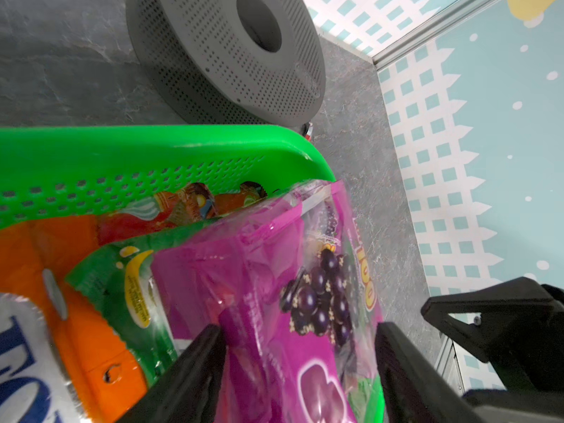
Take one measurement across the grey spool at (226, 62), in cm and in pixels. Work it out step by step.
True size ≈ 19.9 cm
Edges: (140, 62), (323, 62)
Size in the image = 323 - 140 = 183 px
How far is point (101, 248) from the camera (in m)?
0.12
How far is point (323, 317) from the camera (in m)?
0.12
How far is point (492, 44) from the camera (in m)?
0.51
